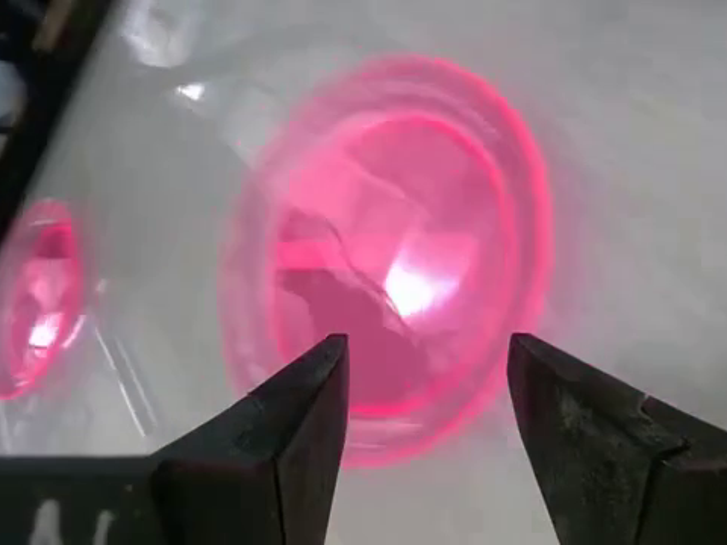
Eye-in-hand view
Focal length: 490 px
Operator: quick check: point (300, 37) or point (112, 114) closer to cam?
(A) point (112, 114) (B) point (300, 37)
Robot: (B)
Operator: In this picture, how far from the camera is point (633, 371)?
(A) 0.141 meters (B) 0.240 meters (C) 0.409 meters
Robot: (A)
Operator: What's the length of the vector from point (633, 371) to point (91, 233)?
(A) 0.193 meters (B) 0.751 meters (C) 0.098 meters (D) 0.381 meters
Robot: (D)
Operator: quick q: point (582, 400) under 0.055 meters from the cam?
(A) No (B) Yes
Robot: (A)
